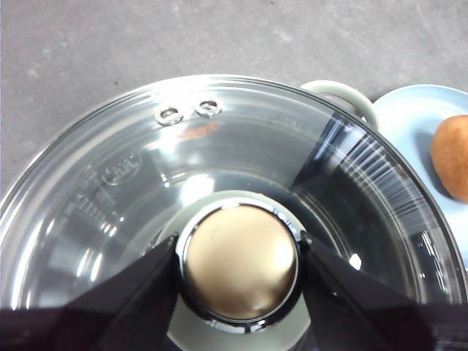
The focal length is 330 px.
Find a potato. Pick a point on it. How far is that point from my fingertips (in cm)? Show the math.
Where the fingertips would meet: pixel (239, 242), depth: about 13.3 cm
Potato: pixel (451, 156), depth: about 31.3 cm
Ahead = object depth - fingertip depth = 31.3 - 13.3 = 18.0 cm
Right of the fingertips: about 19.9 cm
Down from the fingertips: about -4.5 cm
Straight-line distance = sqrt(ahead^2 + right^2 + down^2) = sqrt(18.0^2 + 19.9^2 + (-4.5)^2) = 27.2 cm
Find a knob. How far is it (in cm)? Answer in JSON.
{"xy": [240, 262], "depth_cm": 11.3}
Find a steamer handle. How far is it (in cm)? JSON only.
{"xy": [343, 95], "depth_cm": 22.9}
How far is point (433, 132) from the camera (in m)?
0.36
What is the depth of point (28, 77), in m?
0.36
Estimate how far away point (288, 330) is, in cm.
13.1
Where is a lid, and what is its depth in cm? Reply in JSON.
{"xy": [131, 183], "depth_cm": 20.9}
